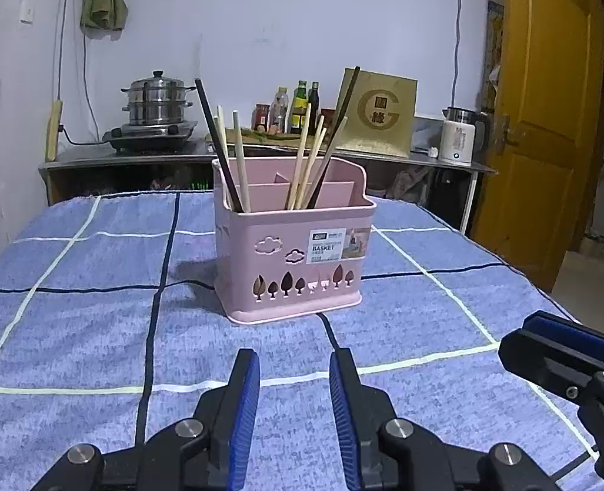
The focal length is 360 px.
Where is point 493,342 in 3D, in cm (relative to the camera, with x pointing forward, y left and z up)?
(32.9, -19.9, -9.8)

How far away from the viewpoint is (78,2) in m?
1.070

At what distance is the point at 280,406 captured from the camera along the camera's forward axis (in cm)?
24.4

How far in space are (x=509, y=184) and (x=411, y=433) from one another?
5.772 feet

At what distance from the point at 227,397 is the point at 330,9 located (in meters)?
1.808

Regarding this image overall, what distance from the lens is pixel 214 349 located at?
0.961ft

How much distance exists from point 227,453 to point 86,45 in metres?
1.888

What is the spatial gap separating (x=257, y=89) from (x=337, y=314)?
1477mm

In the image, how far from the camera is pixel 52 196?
117.1cm

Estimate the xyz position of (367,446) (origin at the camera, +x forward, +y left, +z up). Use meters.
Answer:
(0.071, -0.015, -0.045)

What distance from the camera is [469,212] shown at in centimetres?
157.6

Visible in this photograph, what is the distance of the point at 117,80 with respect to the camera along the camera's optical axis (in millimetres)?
1436

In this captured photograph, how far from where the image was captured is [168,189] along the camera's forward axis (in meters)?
1.283

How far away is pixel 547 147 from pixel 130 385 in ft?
6.383

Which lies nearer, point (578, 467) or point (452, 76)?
point (578, 467)

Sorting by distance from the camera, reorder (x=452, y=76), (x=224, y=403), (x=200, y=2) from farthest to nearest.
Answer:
(x=452, y=76) > (x=200, y=2) > (x=224, y=403)

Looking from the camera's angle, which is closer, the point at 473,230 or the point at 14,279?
the point at 14,279

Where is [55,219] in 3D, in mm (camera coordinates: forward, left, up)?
(523, 428, 52)

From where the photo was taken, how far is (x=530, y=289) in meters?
0.427

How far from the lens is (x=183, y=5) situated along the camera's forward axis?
1356mm

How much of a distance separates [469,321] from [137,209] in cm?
54.0

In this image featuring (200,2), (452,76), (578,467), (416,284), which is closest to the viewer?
(578,467)
